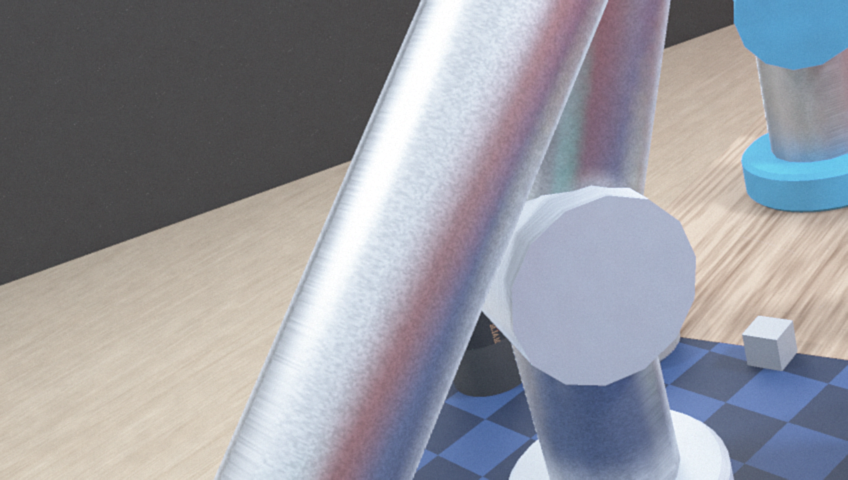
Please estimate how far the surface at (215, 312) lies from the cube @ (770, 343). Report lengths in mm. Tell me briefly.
About 2862 mm, straight-line.
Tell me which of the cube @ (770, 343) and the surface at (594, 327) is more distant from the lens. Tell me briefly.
Farther: the cube @ (770, 343)
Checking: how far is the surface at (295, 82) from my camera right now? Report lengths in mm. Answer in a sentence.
Its depth is about 4240 mm.
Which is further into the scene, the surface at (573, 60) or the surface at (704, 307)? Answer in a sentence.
The surface at (704, 307) lies farther out.
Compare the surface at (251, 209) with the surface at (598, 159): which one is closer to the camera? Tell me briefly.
Going with the surface at (598, 159).
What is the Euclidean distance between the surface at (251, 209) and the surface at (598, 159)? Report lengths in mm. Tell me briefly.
~3787 mm
